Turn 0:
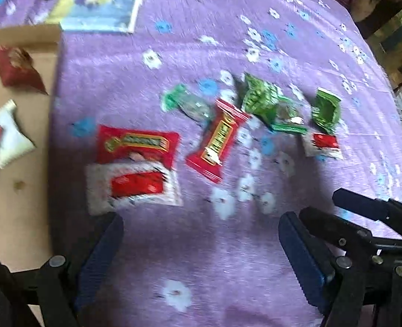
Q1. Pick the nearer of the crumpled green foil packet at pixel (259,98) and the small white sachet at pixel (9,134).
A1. The small white sachet.

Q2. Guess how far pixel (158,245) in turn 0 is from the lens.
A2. ~16.7 centimetres.

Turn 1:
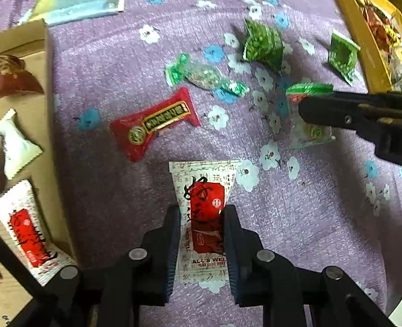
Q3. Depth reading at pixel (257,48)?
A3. ~18.6 centimetres.

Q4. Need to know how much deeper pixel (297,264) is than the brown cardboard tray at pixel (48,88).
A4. ~3.2 centimetres.

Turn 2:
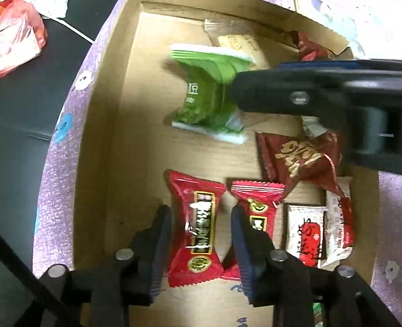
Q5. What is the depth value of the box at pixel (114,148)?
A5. ~13.8 centimetres.

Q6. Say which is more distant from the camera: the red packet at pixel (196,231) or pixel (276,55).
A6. Pixel (276,55).

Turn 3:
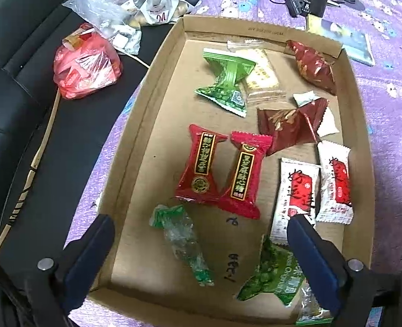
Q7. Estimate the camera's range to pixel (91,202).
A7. ~19.8 centimetres.

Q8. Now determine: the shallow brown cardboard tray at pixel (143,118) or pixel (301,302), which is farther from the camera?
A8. The shallow brown cardboard tray at pixel (143,118).

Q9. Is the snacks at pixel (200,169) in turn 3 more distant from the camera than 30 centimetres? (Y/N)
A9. N.

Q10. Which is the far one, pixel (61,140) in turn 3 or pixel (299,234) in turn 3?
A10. Pixel (61,140) in turn 3.

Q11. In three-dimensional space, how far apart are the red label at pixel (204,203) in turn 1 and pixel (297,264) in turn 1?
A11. ~12.5 centimetres.

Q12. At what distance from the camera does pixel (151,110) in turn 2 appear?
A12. ~14.7 centimetres.

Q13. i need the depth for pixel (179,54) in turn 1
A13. ~19.2 centimetres.

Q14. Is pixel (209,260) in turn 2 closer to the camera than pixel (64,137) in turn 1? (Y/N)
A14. Y.

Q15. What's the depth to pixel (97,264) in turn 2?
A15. ~11.5 centimetres.

